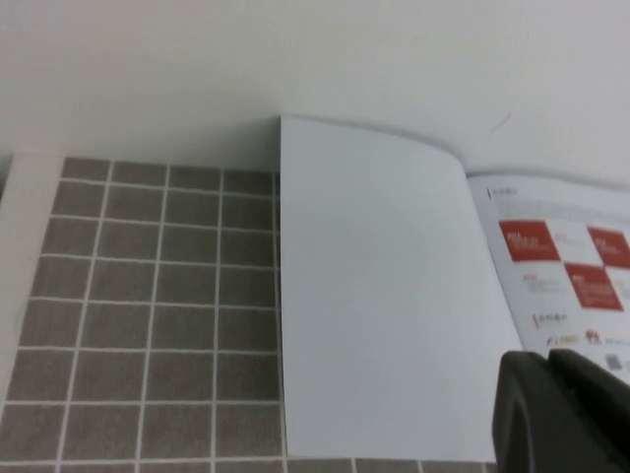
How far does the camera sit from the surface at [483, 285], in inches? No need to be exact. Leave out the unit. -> 19
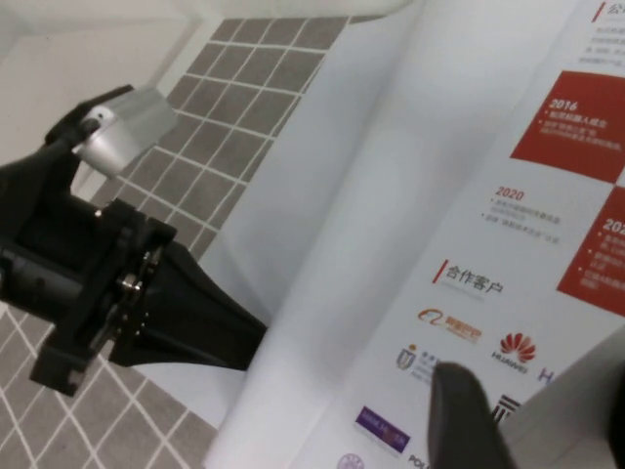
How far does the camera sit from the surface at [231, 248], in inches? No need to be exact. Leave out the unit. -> 16
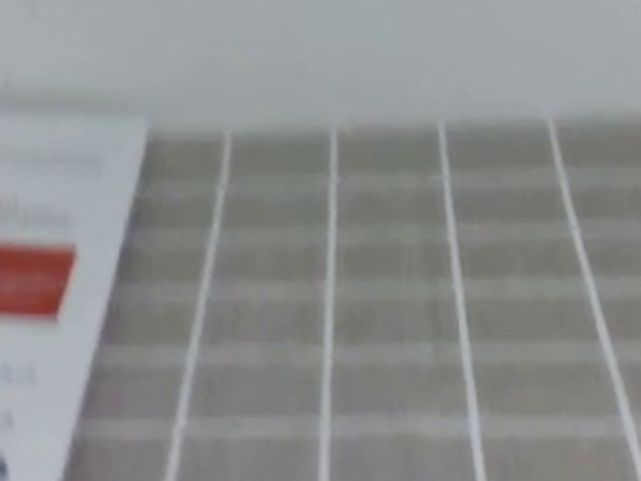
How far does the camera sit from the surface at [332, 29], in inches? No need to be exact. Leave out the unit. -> 23
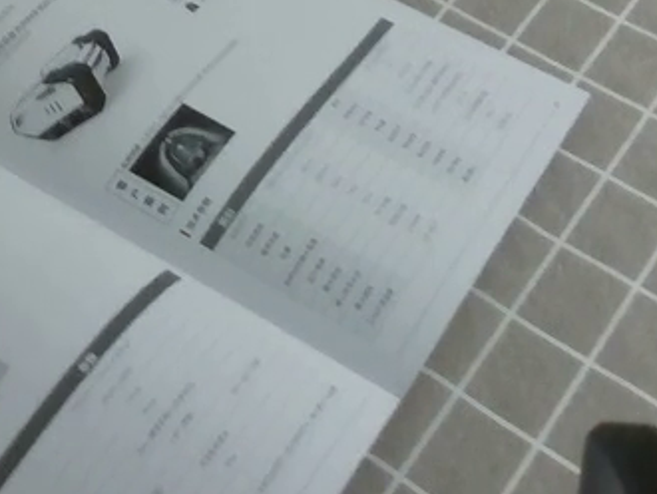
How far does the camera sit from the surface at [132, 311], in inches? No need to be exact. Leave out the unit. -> 20
